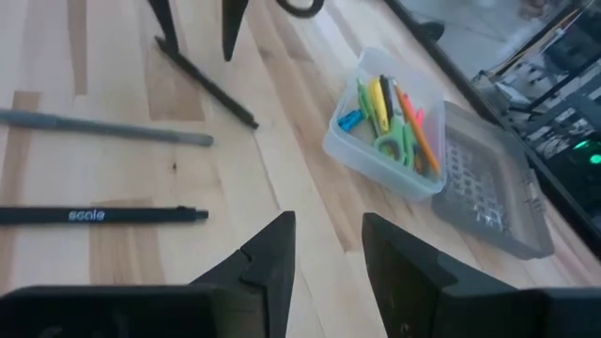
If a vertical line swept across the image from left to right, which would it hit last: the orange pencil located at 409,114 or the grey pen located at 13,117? the orange pencil
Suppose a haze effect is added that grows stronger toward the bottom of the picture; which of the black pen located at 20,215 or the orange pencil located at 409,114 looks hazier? the black pen
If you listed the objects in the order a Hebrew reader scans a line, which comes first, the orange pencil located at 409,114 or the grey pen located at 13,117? the orange pencil
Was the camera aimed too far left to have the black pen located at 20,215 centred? no
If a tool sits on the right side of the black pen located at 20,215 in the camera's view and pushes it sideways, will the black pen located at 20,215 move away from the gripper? yes
